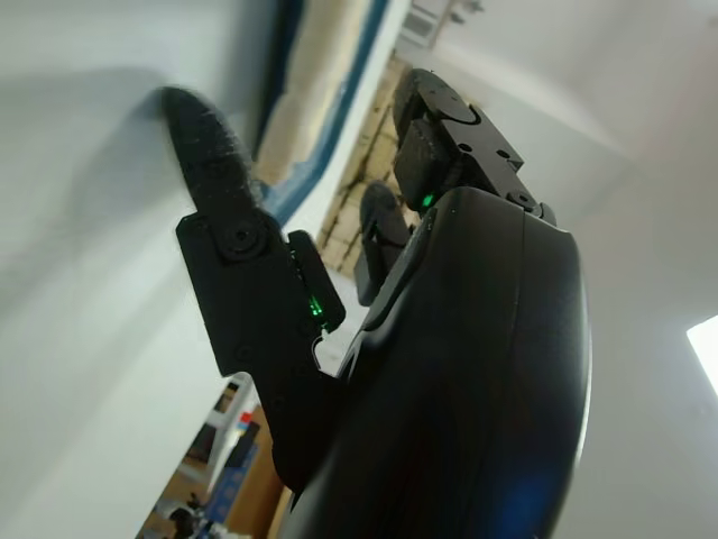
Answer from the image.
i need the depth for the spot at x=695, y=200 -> Relative to the camera, the spot at x=695, y=200 sits at a depth of 2450 mm.
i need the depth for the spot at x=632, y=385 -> Relative to the camera, the spot at x=632, y=385 sits at a depth of 2375 mm.
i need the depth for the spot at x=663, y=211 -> Relative to the camera, the spot at x=663, y=211 sits at a depth of 2666 mm.
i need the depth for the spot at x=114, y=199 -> Relative to the camera, the spot at x=114, y=199 sits at a depth of 107 mm.
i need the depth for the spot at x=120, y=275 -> Relative to the camera, the spot at x=120, y=275 sits at a depth of 130 mm.
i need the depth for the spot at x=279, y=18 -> Relative to the camera, the spot at x=279, y=18 sits at a depth of 140 mm.
